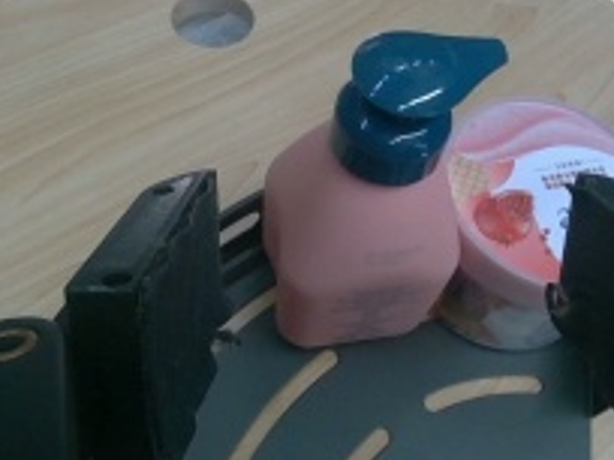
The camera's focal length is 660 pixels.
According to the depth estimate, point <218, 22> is 40cm from the camera.
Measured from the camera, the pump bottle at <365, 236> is 22cm away.
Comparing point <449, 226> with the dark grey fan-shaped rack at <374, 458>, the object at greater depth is the dark grey fan-shaped rack at <374, 458>.
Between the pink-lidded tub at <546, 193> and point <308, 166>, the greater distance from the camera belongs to the pink-lidded tub at <546, 193>.
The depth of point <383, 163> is 20cm.
